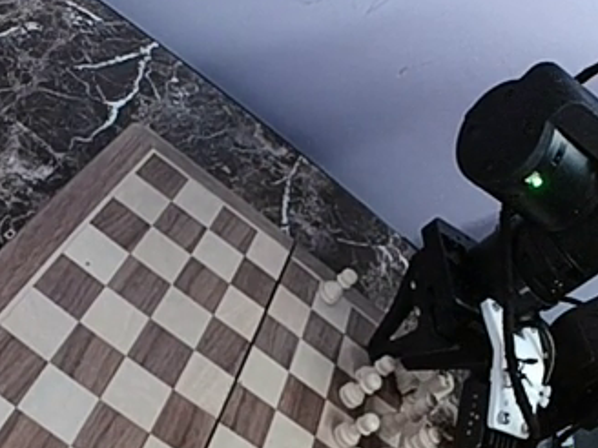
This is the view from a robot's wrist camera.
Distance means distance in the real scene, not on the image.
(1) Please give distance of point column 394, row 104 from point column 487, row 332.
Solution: ~321 millimetres.
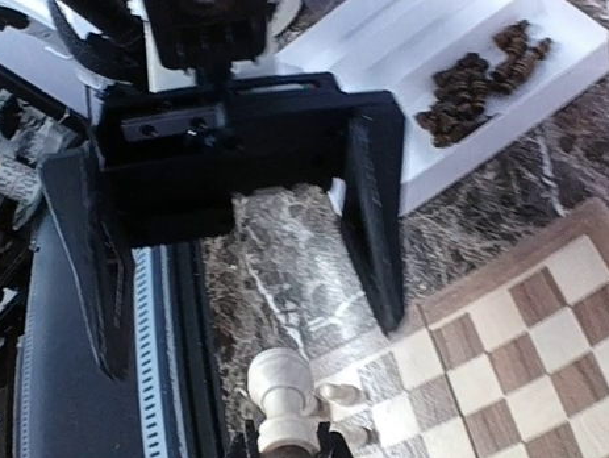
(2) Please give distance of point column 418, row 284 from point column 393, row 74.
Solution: ~219 millimetres.
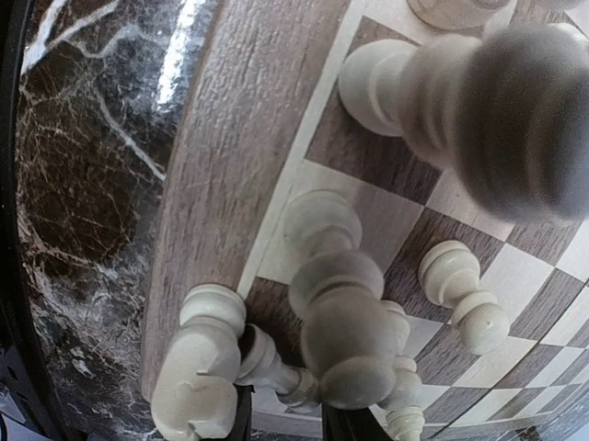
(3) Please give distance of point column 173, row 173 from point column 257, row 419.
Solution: ~100 millimetres.
